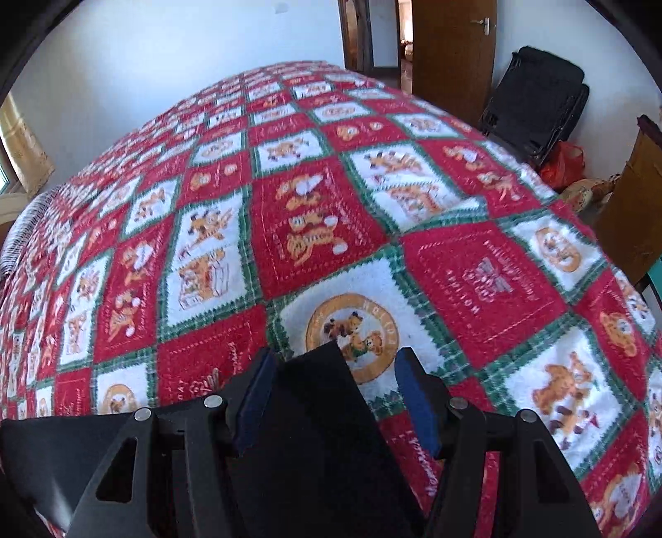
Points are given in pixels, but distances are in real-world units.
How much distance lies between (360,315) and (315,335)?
0.091ft

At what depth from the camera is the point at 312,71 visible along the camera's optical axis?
0.529 meters

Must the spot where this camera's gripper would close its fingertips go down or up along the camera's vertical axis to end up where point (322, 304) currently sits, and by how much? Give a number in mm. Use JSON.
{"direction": "up", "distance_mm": 25}

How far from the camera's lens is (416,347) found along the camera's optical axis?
4.99 inches

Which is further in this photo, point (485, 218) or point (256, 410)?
point (485, 218)

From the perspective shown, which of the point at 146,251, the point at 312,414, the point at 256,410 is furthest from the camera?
the point at 146,251

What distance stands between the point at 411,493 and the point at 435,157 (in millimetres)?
287

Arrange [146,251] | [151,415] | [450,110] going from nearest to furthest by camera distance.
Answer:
[151,415] → [146,251] → [450,110]

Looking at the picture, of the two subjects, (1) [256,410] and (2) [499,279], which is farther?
(2) [499,279]

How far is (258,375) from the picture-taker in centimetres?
9.0

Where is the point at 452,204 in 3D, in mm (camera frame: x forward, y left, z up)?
(188, -99, 67)

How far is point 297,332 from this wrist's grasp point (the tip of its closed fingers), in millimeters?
28

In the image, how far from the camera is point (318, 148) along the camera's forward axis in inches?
10.35

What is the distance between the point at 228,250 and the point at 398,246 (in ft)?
0.438

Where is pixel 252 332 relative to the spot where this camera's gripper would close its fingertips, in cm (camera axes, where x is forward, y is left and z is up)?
(2.3, 5.2, 0.7)

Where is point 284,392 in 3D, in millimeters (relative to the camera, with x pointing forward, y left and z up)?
(117, 24, -53)

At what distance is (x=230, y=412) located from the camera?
0.220 ft

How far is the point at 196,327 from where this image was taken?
0.161 m

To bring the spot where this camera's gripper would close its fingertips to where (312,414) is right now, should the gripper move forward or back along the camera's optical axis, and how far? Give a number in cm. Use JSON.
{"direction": "back", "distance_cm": 2.0}

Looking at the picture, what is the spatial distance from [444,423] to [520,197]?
0.242 meters

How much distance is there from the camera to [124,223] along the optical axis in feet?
0.805

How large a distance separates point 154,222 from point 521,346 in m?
0.354

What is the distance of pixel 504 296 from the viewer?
0.134m

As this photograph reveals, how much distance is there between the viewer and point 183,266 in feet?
0.637

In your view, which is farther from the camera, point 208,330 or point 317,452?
point 208,330

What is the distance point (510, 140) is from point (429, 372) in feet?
5.780

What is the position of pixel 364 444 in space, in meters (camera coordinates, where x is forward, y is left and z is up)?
(0.097, -0.014, -0.071)
